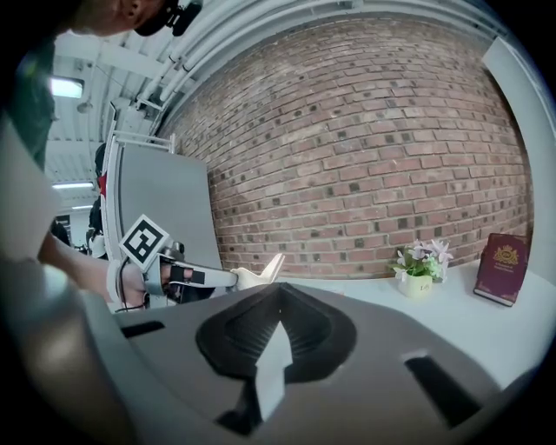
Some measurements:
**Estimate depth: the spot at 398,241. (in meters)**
0.431m

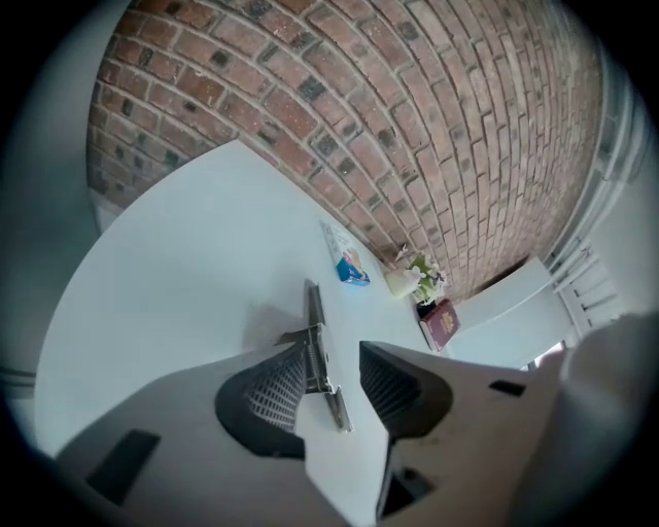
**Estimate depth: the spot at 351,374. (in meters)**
0.177m

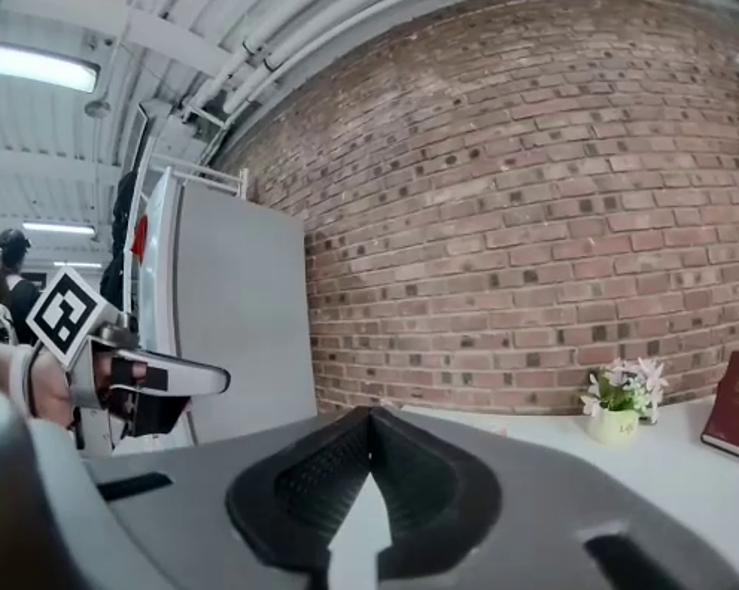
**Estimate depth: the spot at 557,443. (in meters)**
0.372m

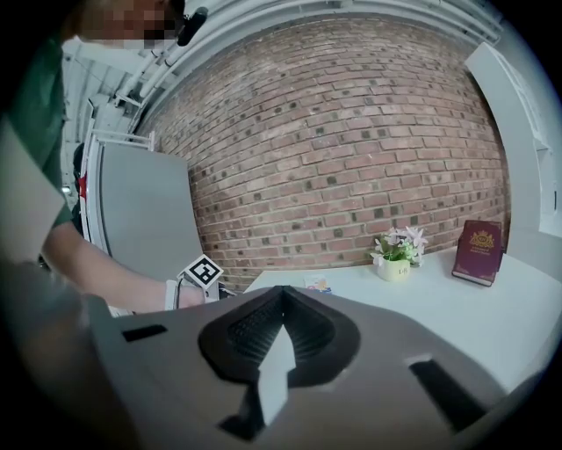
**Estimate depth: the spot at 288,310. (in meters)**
0.088m

